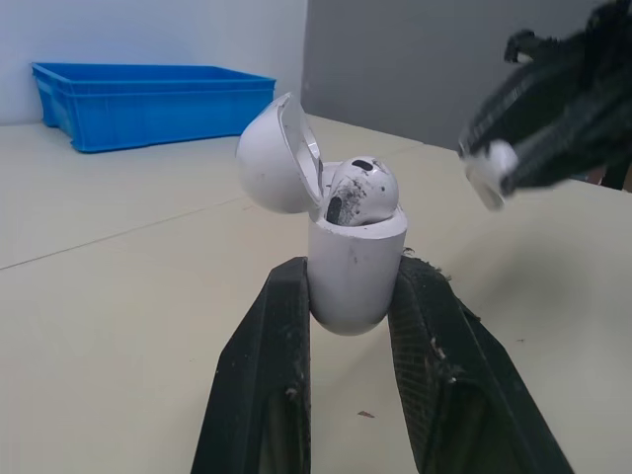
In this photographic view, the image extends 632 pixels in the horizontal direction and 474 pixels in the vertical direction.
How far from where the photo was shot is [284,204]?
0.078m

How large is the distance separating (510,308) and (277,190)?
0.226 m

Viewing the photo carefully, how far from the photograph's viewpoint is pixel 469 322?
0.067 metres

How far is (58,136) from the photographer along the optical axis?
1.709 feet

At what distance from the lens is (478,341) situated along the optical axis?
0.065 meters

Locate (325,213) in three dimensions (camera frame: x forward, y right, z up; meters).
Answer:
(0.076, 0.002, 0.005)

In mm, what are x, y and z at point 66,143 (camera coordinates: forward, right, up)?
(497, -322, 121)

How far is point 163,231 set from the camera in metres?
0.311

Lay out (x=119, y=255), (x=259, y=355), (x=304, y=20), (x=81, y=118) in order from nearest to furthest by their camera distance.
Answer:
(x=259, y=355) → (x=119, y=255) → (x=81, y=118) → (x=304, y=20)

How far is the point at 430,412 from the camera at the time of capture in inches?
2.50

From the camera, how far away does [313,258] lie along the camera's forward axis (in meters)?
0.079

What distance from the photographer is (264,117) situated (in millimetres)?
77

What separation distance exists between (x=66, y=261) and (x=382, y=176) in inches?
10.29

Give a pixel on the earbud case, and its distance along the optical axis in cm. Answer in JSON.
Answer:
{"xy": [354, 271], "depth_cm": 7.5}

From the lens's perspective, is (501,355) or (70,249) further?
(70,249)

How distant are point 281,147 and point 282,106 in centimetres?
1.1

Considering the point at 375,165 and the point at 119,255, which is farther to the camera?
the point at 119,255
